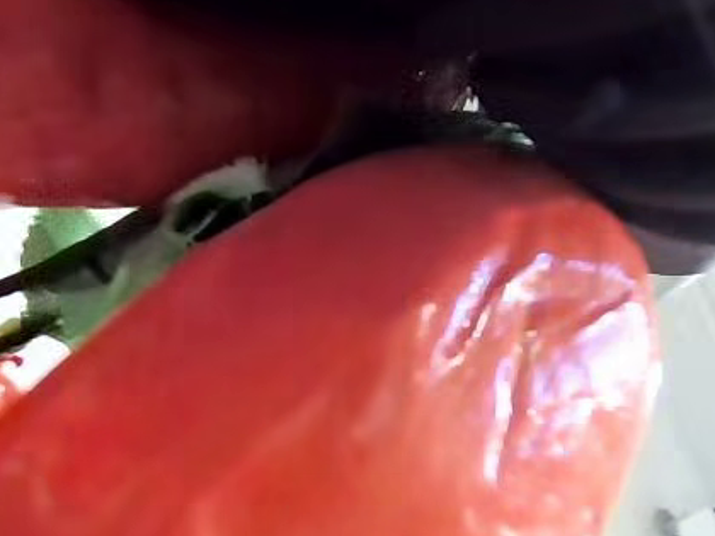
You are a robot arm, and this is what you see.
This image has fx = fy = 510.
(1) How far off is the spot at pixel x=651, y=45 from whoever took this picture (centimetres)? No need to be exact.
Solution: I'd say 5 centimetres.
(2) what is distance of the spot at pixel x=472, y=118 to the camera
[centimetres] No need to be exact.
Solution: Depth: 7 centimetres.
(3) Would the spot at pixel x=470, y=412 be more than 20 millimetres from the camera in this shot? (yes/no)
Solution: Yes.
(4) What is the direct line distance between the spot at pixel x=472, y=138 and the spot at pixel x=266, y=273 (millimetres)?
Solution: Roughly 30 millimetres in a straight line.
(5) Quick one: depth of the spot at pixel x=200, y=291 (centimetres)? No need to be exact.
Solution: It's 5 centimetres away.
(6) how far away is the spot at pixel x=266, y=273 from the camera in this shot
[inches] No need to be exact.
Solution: 2 inches from the camera.
